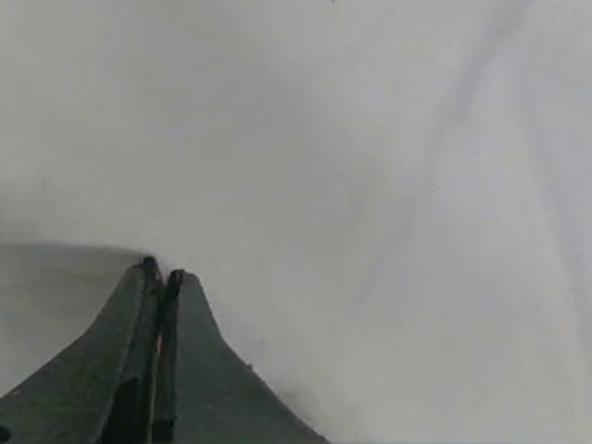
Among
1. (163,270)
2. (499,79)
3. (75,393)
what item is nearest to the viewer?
(75,393)

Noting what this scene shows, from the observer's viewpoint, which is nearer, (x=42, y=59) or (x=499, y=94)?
(x=42, y=59)

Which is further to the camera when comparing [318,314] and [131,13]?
[318,314]

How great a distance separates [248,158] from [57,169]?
60 millimetres

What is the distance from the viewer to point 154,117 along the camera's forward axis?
0.773 feet

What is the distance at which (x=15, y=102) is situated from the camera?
0.215m

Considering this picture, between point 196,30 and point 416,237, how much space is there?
10.9 centimetres

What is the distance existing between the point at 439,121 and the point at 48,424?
0.748 feet

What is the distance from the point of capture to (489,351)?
1.046 ft

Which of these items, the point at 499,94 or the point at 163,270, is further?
the point at 499,94

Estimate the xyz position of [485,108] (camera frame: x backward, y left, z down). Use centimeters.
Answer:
(-29.6, -6.6, -4.0)

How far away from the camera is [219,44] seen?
0.241m

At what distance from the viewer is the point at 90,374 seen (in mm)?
93

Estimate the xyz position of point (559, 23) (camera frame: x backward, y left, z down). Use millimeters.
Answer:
(-305, -95, -72)

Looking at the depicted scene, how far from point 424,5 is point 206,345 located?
19.8 cm

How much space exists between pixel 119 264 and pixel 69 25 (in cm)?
7.1

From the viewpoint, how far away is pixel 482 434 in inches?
12.80

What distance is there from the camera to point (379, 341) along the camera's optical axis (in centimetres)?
29.2

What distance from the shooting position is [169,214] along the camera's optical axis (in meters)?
0.244

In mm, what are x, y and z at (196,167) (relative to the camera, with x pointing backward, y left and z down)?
(-245, 30, -17)

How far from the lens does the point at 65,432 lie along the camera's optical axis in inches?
2.96

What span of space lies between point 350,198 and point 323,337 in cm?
4.8

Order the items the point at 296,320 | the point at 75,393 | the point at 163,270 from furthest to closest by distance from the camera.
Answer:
1. the point at 296,320
2. the point at 163,270
3. the point at 75,393
